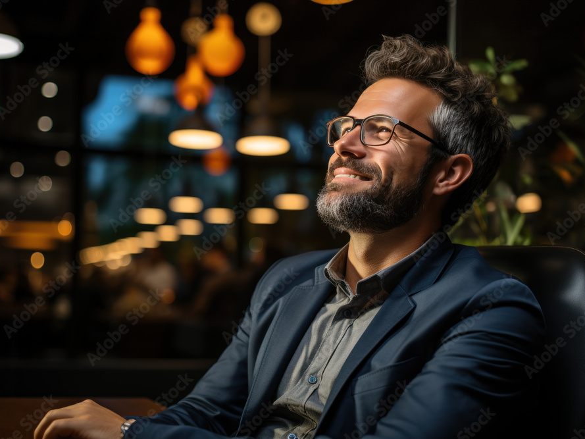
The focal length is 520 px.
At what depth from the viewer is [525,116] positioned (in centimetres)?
261

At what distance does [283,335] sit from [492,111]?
97 centimetres

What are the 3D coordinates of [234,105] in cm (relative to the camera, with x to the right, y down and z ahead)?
(-89, -175, 794)

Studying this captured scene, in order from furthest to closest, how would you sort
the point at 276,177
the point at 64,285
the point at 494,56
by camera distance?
the point at 276,177 → the point at 64,285 → the point at 494,56

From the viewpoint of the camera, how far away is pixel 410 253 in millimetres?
1504

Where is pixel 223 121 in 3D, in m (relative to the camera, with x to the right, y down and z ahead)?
(-1.06, -1.51, 7.93)

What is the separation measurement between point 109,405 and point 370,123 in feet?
3.81

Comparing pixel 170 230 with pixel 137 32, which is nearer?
pixel 137 32

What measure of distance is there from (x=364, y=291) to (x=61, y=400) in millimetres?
891

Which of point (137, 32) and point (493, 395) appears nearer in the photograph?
point (493, 395)

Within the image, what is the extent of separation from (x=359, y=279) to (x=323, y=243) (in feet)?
21.5

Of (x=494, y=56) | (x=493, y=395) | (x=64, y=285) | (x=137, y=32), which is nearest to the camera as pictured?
(x=493, y=395)

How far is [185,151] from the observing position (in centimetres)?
769

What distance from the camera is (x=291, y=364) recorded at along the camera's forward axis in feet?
4.62

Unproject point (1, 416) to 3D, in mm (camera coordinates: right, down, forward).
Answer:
(-761, 515, 1349)

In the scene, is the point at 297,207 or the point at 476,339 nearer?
the point at 476,339

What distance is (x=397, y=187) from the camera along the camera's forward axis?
1475 millimetres

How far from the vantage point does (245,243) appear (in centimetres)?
792

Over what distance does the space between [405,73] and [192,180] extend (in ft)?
21.2

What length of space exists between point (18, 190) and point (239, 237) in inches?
122

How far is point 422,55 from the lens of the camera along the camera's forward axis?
1598 mm

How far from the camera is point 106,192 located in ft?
23.9

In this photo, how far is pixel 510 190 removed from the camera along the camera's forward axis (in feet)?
8.16
